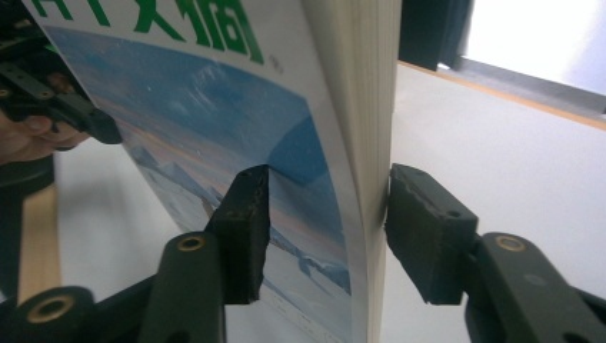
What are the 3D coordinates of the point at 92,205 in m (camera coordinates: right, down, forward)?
(-0.227, 0.037, 0.334)

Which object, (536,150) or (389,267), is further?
(536,150)

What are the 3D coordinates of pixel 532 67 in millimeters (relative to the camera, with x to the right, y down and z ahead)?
(1130, -506, 1513)

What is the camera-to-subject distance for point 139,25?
92mm

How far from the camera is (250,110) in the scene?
8.4 centimetres

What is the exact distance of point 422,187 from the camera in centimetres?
8.5

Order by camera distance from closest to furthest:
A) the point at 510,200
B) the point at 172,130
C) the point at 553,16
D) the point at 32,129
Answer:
1. the point at 172,130
2. the point at 32,129
3. the point at 510,200
4. the point at 553,16

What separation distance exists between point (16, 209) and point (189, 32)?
426mm

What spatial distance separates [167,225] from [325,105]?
272 mm

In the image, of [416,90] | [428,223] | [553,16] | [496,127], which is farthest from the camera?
[553,16]

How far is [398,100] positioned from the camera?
41.7cm

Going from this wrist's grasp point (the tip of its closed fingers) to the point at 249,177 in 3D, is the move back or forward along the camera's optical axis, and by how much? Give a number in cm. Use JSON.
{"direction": "back", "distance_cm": 2.3}

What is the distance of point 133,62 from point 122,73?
0.03 meters

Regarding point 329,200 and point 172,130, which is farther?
point 172,130

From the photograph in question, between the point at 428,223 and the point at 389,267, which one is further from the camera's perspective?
the point at 389,267

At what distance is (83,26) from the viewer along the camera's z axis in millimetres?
128

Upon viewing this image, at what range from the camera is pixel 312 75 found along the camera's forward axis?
63 millimetres

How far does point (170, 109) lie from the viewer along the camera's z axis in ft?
0.41

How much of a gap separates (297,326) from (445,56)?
6.455 ft

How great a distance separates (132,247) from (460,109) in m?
0.39

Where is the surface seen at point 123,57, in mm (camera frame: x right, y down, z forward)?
(-71, -45, 123)

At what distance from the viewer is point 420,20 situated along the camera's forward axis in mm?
1374

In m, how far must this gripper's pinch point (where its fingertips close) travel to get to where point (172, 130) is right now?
0.08

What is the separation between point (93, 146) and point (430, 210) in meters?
0.48

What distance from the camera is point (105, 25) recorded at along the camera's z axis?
10.9 cm

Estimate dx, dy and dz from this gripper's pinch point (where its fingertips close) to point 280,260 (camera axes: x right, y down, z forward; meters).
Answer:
(-0.020, 0.041, 0.050)

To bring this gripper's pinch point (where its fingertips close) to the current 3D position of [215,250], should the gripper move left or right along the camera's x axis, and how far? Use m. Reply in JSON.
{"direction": "left", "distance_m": 0.027}
